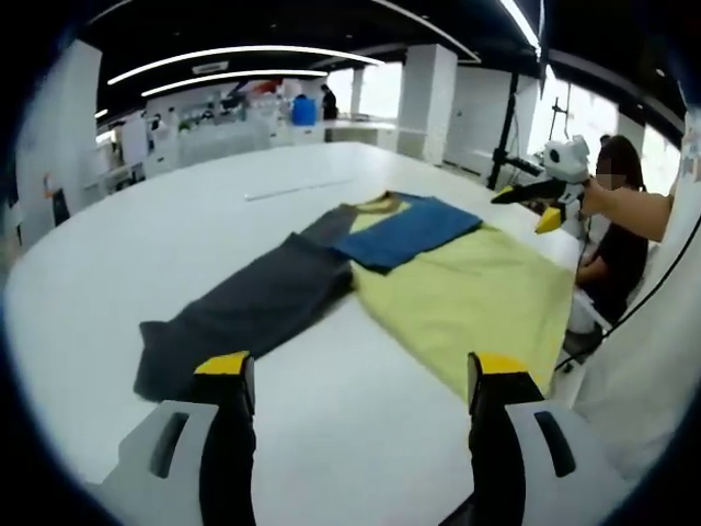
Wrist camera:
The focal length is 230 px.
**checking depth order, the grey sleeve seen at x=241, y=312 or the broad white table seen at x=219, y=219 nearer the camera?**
the grey sleeve

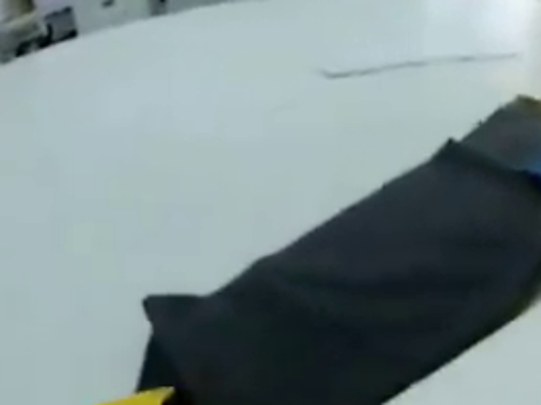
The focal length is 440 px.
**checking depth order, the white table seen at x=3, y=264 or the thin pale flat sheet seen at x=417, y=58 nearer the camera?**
the white table

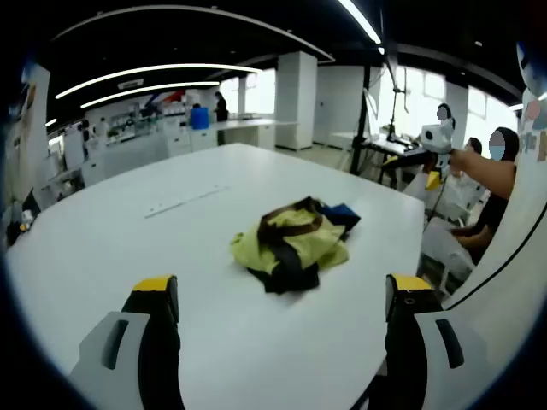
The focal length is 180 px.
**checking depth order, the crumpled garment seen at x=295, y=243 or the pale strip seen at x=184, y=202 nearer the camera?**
the crumpled garment

